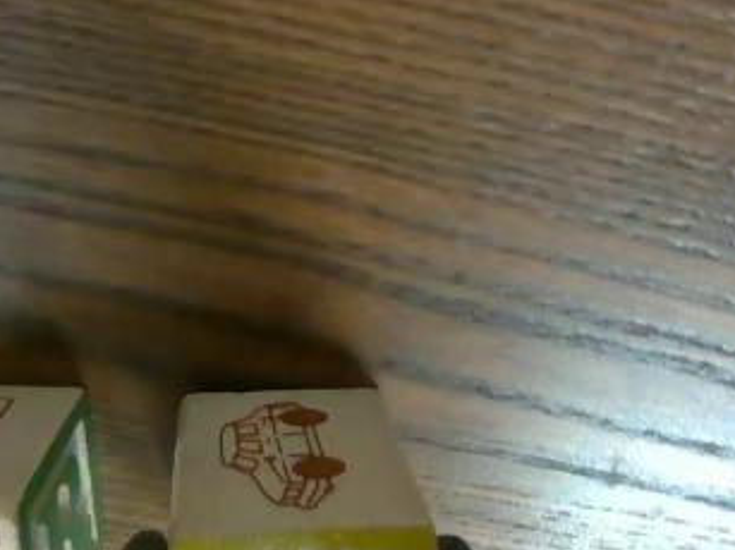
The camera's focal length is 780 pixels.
> How much distance separates the camera from the surface at (233, 225)?
Close to 10.4 cm.
> From the camera, how far is the surface at (559, 434)?
Maybe 11.8 cm.
> distance camera the surface at (329, 63)
The surface at (329, 63) sits about 9.7 cm away.
> Between the surface at (233, 225) and the surface at (252, 426), how far is it?
approx 2.7 cm
> If you stretched a string from the surface at (391, 13) straight to the surface at (618, 209), how long would it be?
Around 4.0 cm.
> At what distance from the camera does the surface at (618, 209) appear?
Close to 10.7 cm.
> Give the 3D distance separating the surface at (329, 63) and the surface at (171, 379).
Estimated: 5.0 cm.
> Where along the depth axis is the surface at (171, 379), counting from the camera?
The depth is 11.2 cm.
